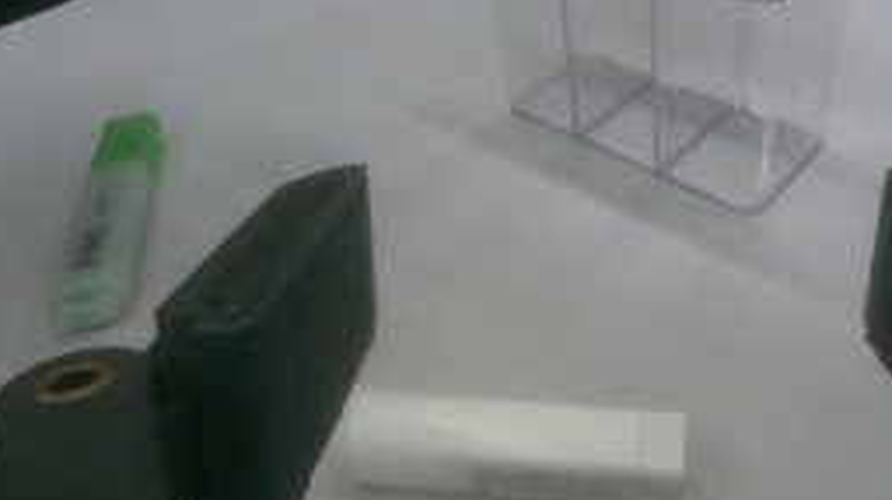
How much is the width of the green-capped highlighter seen at (110,218) (centimeters)?
Answer:
Around 2.9 cm.
The green-capped highlighter seen at (110,218) — depth (centimeters)?
Answer:
Around 28.5 cm.
Tell me the distance between the camera and the white cylindrical stick seen at (512,452). Answer in centimeters.
Answer:
Around 18.8 cm.
Quick check: how far is the green-capped highlighter seen at (110,218) from the white cylindrical stick seen at (512,452) (centimeters)?
Answer:
Around 19.1 cm.
